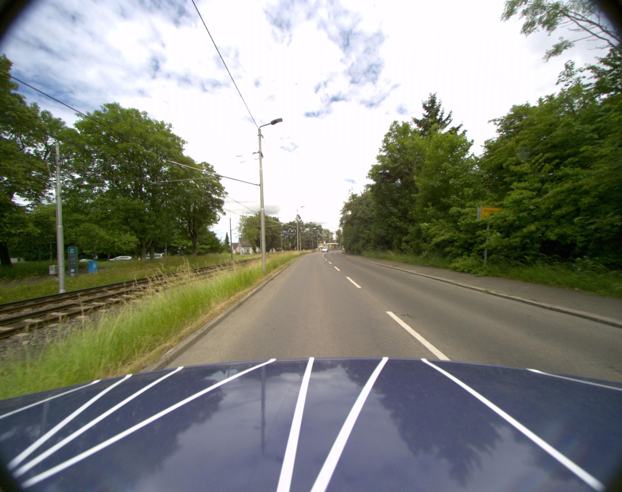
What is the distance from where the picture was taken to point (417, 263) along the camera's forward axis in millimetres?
15139

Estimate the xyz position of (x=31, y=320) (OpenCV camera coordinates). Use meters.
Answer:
(-8.60, 2.19, 6.69)

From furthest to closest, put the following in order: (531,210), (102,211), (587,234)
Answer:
(102,211) > (531,210) > (587,234)

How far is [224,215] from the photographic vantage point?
123 ft

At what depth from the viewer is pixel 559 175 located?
716 centimetres

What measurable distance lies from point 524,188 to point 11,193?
30.2 m

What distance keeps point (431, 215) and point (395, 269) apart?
4004 millimetres

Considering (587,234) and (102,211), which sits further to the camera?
(102,211)

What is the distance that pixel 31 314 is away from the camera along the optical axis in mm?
7487

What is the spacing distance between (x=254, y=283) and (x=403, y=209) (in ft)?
48.7

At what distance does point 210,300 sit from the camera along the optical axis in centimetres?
608

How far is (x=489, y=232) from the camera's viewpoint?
9.25m

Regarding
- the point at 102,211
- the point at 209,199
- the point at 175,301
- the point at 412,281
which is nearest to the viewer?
the point at 175,301

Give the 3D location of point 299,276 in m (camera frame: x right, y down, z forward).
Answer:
(-0.75, 1.60, 12.45)

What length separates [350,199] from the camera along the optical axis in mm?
38104

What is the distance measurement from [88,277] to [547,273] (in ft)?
88.4

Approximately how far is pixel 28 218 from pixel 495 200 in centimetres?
2748

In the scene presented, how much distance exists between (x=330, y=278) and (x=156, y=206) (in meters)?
22.3

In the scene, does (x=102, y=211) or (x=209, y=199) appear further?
(x=209, y=199)

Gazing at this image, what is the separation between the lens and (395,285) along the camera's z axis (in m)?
8.99

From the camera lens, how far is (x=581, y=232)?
255 inches

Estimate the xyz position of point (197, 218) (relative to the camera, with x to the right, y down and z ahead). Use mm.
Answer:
(-17308, -4507, 32936)

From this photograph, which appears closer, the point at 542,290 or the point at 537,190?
the point at 542,290
